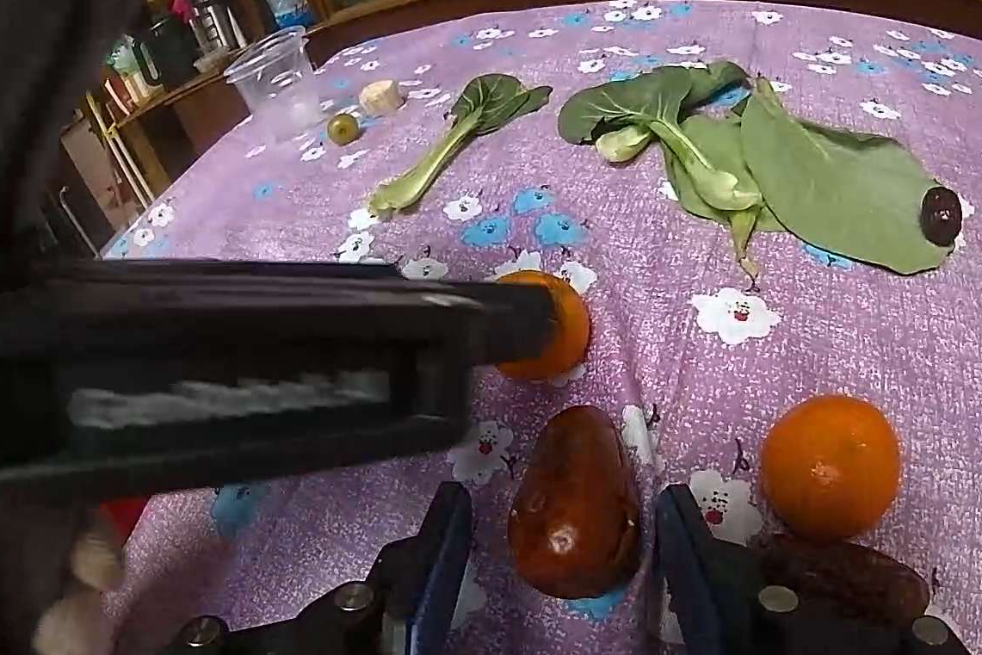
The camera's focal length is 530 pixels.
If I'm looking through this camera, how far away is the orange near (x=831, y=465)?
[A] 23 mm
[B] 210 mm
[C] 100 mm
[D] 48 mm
C
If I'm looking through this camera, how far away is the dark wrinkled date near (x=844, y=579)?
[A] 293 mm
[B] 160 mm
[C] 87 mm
C
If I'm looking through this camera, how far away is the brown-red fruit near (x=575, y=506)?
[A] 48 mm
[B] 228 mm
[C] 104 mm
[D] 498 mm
C
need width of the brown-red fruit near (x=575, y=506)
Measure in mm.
27 mm.
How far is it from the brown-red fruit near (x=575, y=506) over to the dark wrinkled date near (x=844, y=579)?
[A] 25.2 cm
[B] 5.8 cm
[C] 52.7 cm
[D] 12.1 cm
B
